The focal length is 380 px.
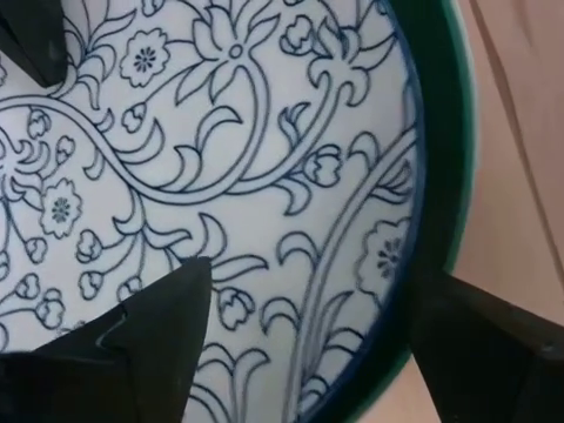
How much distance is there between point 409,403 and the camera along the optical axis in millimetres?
131

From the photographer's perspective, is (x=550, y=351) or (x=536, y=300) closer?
(x=550, y=351)

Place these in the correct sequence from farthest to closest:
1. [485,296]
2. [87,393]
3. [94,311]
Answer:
[94,311]
[485,296]
[87,393]

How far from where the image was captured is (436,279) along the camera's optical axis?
8.9cm

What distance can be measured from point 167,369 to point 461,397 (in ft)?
0.193

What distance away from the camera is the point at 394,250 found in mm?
120

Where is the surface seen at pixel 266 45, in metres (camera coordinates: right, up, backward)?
(-0.006, 0.062, -0.143)

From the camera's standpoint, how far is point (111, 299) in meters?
0.154

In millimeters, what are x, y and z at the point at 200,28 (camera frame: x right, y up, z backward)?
(-33, 73, -152)

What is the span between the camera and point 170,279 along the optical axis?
0.289ft

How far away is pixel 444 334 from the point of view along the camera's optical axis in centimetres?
8.2

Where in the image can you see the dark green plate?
(449, 212)

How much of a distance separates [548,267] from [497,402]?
0.078 m

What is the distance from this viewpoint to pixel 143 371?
0.063m

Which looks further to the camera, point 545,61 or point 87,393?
point 545,61

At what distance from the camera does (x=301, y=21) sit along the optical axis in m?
0.141

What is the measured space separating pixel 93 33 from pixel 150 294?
0.144 meters
